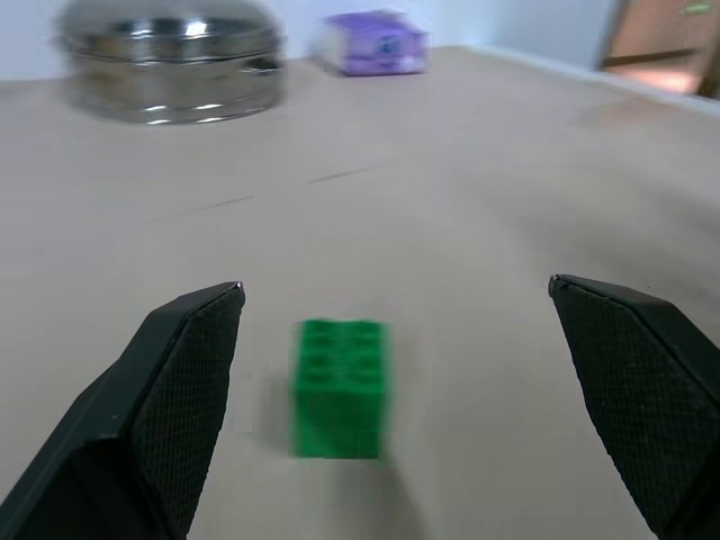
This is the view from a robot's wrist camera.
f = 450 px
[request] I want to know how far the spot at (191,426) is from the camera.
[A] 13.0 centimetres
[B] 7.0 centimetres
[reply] [B] 7.0 centimetres
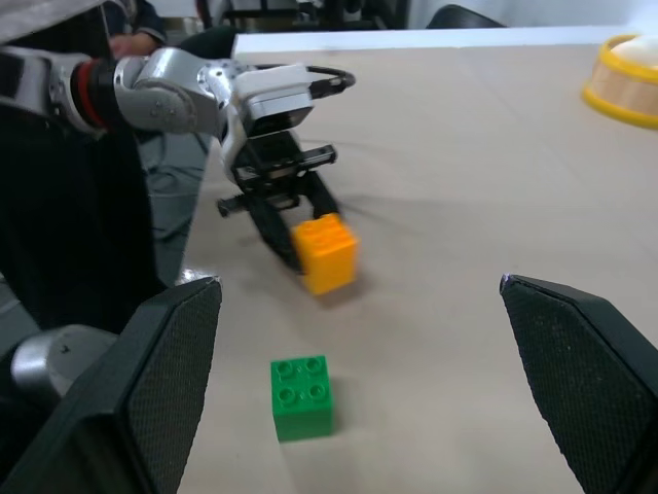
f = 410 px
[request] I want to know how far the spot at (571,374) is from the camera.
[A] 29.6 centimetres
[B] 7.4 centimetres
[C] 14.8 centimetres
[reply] [B] 7.4 centimetres
